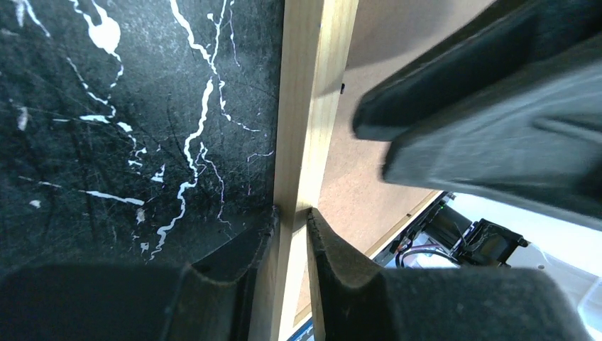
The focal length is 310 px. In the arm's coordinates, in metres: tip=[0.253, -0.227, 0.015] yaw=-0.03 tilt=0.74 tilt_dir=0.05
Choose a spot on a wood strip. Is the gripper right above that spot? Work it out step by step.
Wood strip: pixel (319, 19)
Going straight down, the gripper lands at: (290, 210)
Offset right in the image ≈ 0.006 m
Offset up in the image ≈ 0.088 m
Image right, in the arm's axes = (cos(yaw), sin(yaw)) = (cos(-0.03), sin(-0.03)) = (1.000, -0.030)
Image up, in the arm's axes = (-sin(yaw), cos(yaw)) = (0.030, 1.000)
Move = offset right × image right + offset up × image up = 0.006 × (1.000, -0.030) + 0.088 × (0.030, 1.000) = (0.009, 0.088) m
Target = tip + move = (0.253, -0.227) + (0.009, 0.088) = (0.262, -0.139) m
Distance to move = √(0.009² + 0.088²) = 0.088 m
Lined up (within 0.02 m)? 0.088 ≥ 0.02, so no
